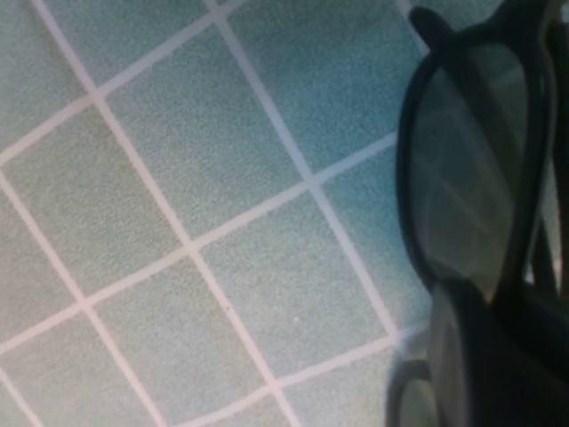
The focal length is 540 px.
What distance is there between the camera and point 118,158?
0.494 ft

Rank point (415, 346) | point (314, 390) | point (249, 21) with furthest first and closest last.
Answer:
point (314, 390) → point (249, 21) → point (415, 346)

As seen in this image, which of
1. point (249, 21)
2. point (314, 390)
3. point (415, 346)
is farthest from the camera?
point (314, 390)

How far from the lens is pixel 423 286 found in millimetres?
147

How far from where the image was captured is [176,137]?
147 mm

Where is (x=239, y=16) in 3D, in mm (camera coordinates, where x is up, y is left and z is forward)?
(53, 11, 137)

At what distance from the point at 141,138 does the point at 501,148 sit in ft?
0.305

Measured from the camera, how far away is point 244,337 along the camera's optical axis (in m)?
0.159

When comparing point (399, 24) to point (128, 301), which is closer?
point (399, 24)

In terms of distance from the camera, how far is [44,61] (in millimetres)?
147

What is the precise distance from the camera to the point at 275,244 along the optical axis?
0.150 meters

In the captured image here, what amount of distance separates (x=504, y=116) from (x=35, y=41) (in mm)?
122

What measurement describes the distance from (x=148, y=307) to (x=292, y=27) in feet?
0.291

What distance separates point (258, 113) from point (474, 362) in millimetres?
85

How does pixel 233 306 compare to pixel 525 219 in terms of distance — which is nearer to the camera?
pixel 525 219

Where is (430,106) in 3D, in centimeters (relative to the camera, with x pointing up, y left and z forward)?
(2.9, -3.6, 13.3)

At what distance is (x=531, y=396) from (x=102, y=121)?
0.403 feet

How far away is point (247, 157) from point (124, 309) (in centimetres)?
6.0

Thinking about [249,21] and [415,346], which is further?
[249,21]

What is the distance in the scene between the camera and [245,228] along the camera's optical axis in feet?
0.493

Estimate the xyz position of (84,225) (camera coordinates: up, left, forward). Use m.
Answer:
(0.000, 0.057, 0.157)

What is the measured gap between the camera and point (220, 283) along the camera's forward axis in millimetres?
156

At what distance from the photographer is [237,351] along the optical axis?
0.160 meters
